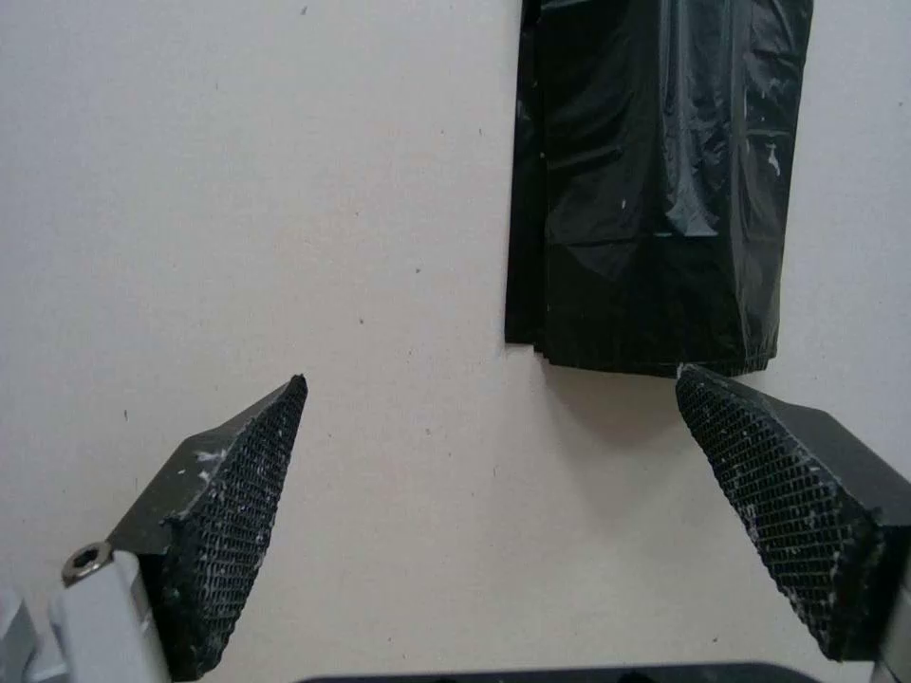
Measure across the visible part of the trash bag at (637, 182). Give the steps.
Physical size ≈ 27.6 cm
Edge pixels: (513, 176), (789, 190)
Apparent size = √((789 − 513)² + (190 − 176)²) = 276 px
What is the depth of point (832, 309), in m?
0.525
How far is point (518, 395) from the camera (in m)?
0.526
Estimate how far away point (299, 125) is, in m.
0.468
